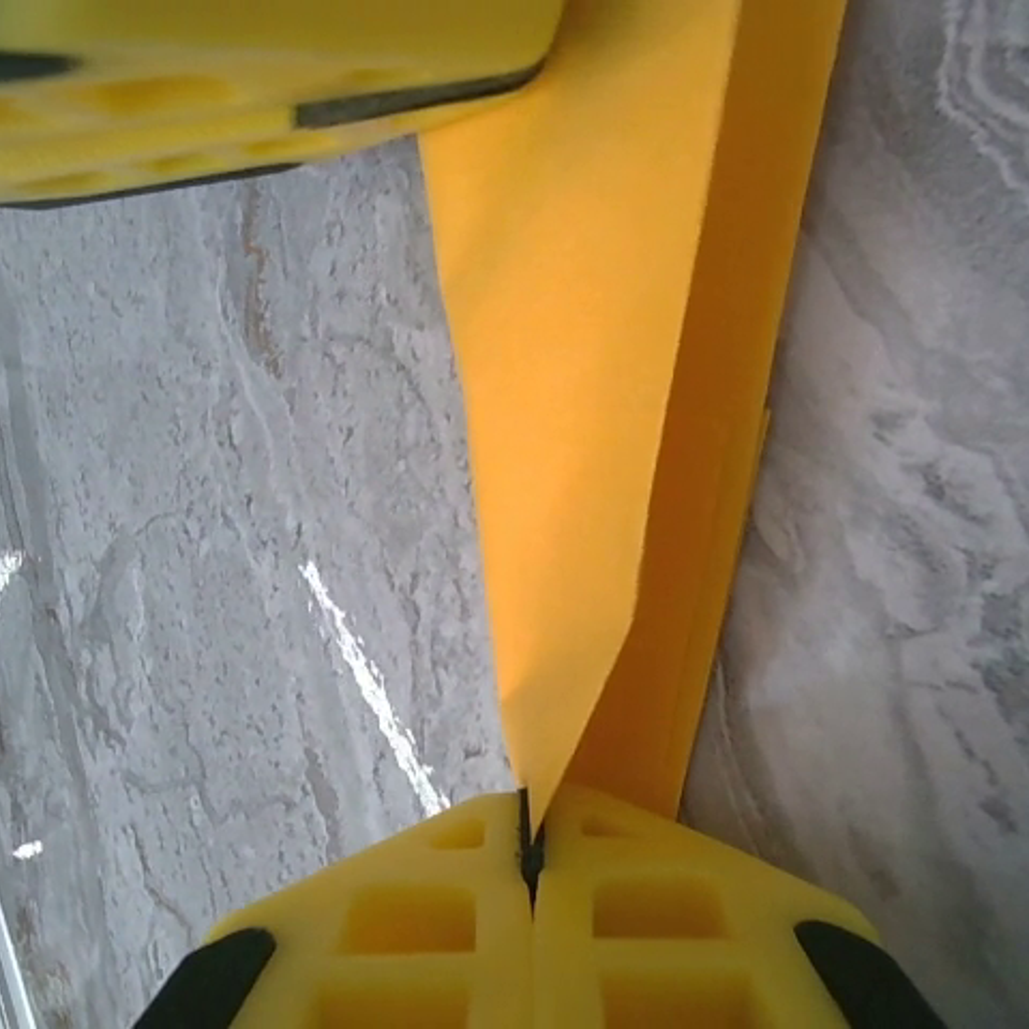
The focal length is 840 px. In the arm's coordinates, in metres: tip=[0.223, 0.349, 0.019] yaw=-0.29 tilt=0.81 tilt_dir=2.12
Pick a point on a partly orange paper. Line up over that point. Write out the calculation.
Partly orange paper: at (616, 209)
Spot straight below the gripper: (560, 820)
Offset right in the picture ≈ 0.018 m
Offset up in the picture ≈ 0.064 m
Picture right, in the arm's axes = (cos(yaw), sin(yaw)) = (cos(-0.29), sin(-0.29)) = (0.958, -0.286)
Picture up, in the arm's axes = (-sin(yaw), cos(yaw)) = (0.286, 0.958)
Move = offset right × picture right + offset up × picture up = 0.018 × (0.958, -0.286) + 0.064 × (0.286, 0.958) = (0.036, 0.056) m
Target = tip + move = (0.223, 0.349) + (0.036, 0.056) = (0.259, 0.405) m
Length of the move = √(0.036² + 0.056²) = 0.067 m
Lined up to begin with (within 0.02 m)? 0.067 ≥ 0.02, so no
